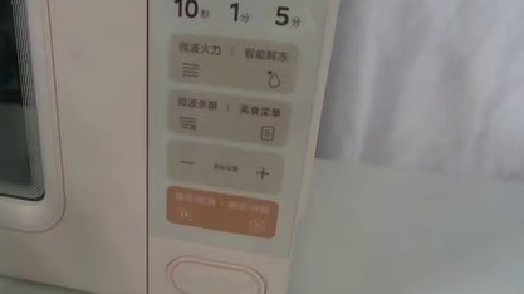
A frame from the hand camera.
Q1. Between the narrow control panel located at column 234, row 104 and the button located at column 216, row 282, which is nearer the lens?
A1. the narrow control panel

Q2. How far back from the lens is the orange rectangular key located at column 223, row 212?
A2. about 260 mm

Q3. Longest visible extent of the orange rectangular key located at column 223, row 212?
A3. about 58 mm

